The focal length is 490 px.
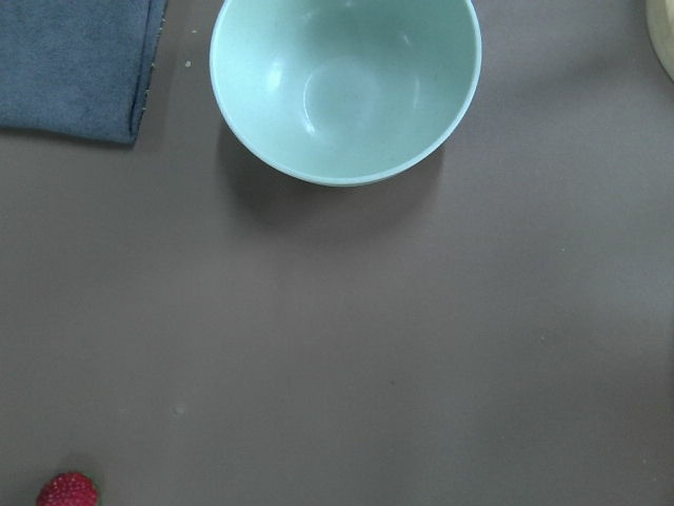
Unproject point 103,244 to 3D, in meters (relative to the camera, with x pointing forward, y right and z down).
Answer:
(0.299, -0.144, -0.005)

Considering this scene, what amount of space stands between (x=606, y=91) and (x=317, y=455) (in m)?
0.269

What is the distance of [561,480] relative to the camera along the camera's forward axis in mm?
263

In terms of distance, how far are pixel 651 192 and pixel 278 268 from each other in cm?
21.8

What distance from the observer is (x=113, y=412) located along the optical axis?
11.32 inches

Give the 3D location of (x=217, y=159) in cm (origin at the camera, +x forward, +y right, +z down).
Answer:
(29.9, -7.4, -5.6)

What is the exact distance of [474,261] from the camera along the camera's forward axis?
0.280 meters

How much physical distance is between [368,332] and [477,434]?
0.082m

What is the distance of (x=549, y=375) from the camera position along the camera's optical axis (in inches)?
10.63

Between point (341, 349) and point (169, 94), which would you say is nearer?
point (341, 349)

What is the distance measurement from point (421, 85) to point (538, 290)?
0.134 metres

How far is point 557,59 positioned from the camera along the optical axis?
0.289m

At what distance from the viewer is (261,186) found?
0.295 m

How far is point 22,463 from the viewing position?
0.947 ft

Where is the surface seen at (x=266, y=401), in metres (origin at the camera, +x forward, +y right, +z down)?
(0.281, -0.041, 0.086)

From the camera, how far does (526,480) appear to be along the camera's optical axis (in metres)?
0.265

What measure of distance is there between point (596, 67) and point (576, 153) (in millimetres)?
53

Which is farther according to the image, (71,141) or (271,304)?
(71,141)

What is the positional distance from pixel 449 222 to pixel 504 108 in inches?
3.01

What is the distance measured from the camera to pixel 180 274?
0.962 ft

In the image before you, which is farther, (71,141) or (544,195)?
(71,141)
